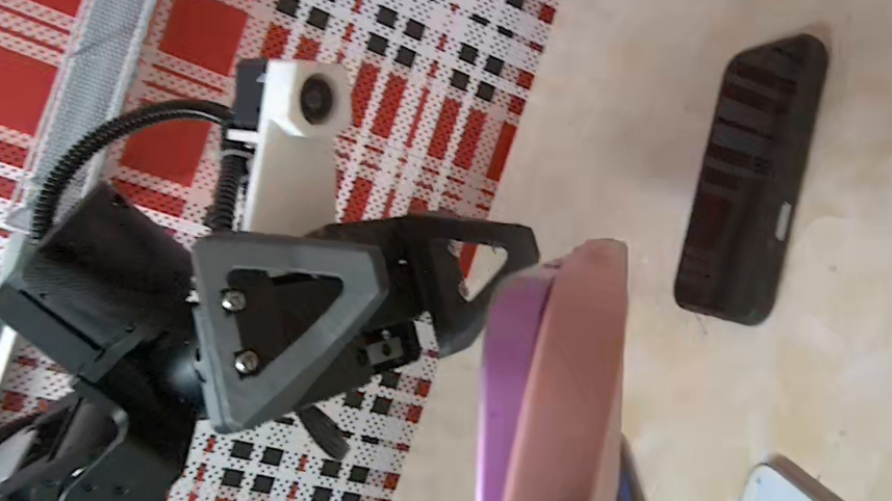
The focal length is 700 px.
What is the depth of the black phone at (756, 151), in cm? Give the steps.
Actual size ≈ 14.8 cm
Edges: (718, 316), (783, 38)
Size in pixels = √((783 − 718)² + (316 − 38)²) = 285 px
Distance from the camera = focal length × actual size ÷ size in pixels = 700 × 14.8 ÷ 285 = 36.4 cm
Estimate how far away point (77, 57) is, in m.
0.652
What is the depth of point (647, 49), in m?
0.559
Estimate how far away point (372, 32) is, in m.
0.778
